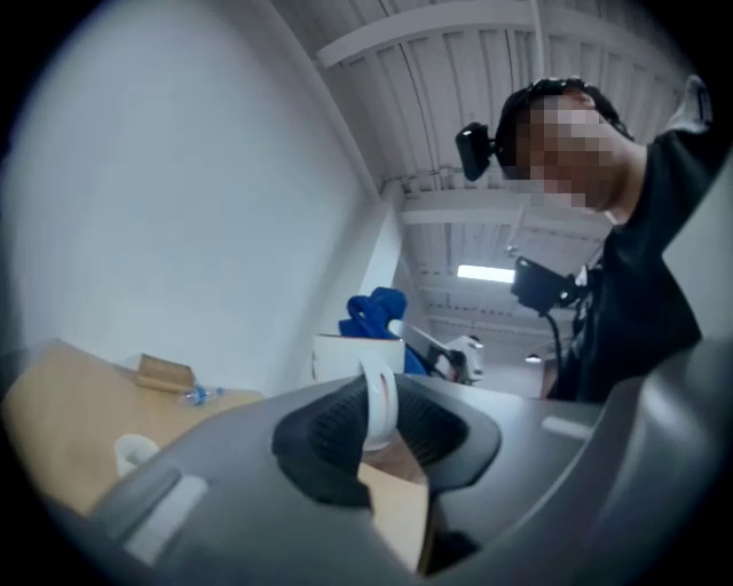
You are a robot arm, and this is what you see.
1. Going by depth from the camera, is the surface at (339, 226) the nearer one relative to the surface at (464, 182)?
yes
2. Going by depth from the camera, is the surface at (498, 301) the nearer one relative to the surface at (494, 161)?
no
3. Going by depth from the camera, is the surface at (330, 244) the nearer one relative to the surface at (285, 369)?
no
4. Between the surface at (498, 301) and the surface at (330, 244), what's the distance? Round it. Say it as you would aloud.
three hundred sixty centimetres
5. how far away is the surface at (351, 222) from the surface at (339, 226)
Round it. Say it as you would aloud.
sixteen centimetres
